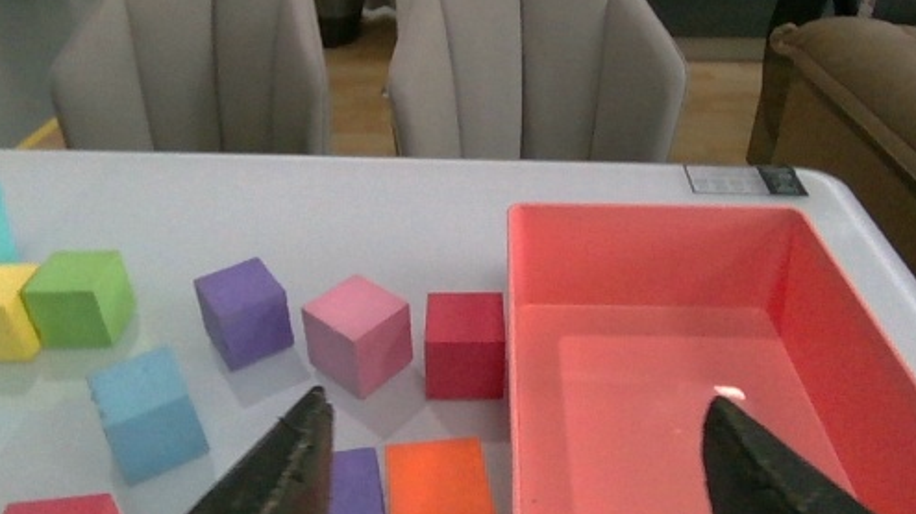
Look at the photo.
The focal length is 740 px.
Question: how far to the orange cube at <437, 479> from the fingertips
(in metres)
Answer: About 0.359 metres.

